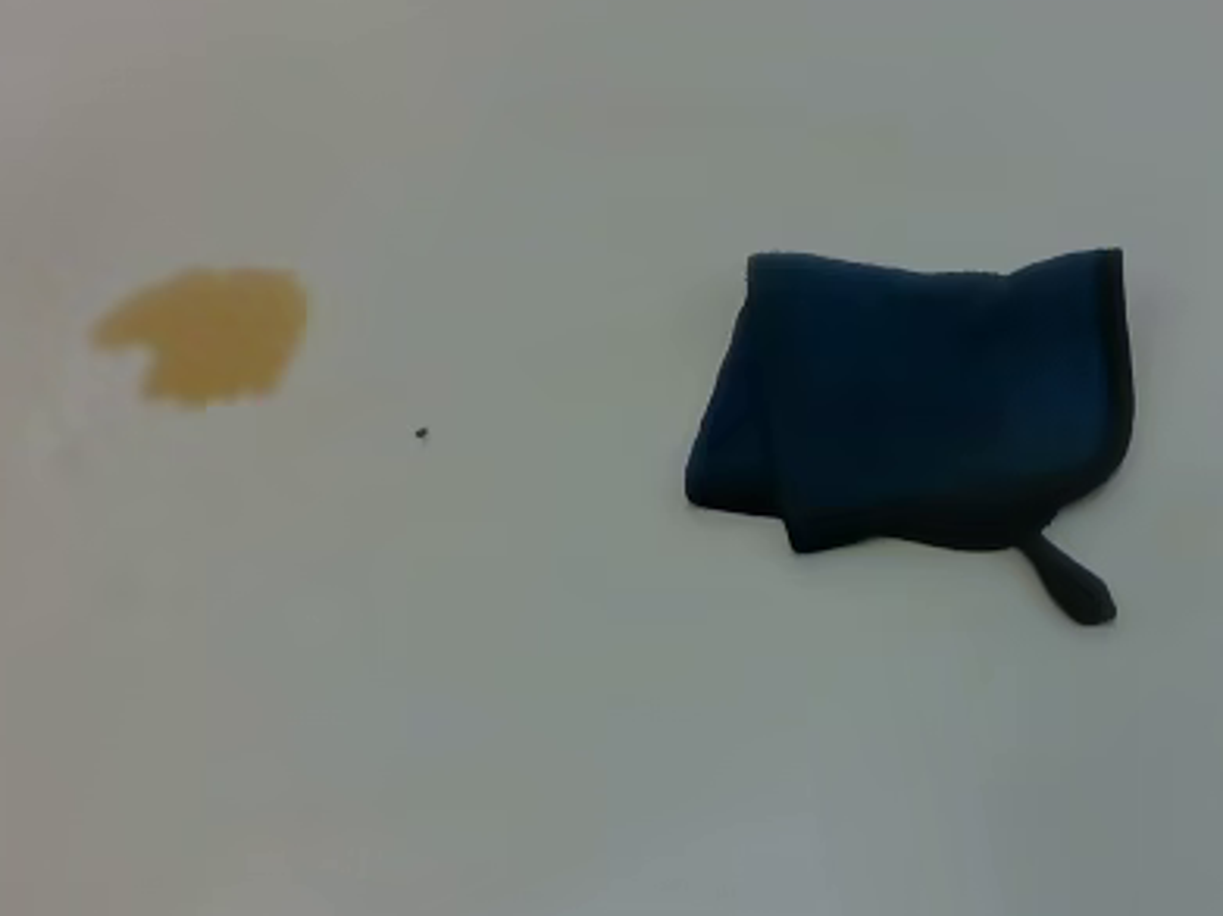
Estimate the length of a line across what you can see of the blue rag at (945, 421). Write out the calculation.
True size ≈ 12.8 cm
Edge pixels: (712, 399), (1129, 440)
Apparent size = √((1129 - 712)² + (440 - 399)²) = 419 px
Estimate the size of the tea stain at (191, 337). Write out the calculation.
True size ≈ 7.1 cm
Edge pixels: (92, 337), (301, 337)
Apparent size = 301 - 92 = 209 px
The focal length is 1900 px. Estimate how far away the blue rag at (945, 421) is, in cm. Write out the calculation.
Depth = focal length × true size / apparent size = 1900 × 12.8 / 419 = 58.0 cm
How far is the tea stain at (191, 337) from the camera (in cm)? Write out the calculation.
Depth = focal length × true size / apparent size = 1900 × 7.1 / 209 = 64.5 cm
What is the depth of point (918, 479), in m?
0.564
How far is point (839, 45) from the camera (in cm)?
70.1
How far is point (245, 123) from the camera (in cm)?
69.4
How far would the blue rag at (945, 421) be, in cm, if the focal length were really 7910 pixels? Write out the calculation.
Depth = focal length × true size / apparent size = 7910 × 12.8 / 419 = 241.6 cm
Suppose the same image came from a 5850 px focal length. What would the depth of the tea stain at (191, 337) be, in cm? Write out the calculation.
Depth = focal length × true size / apparent size = 5850 × 7.1 / 209 = 198.7 cm
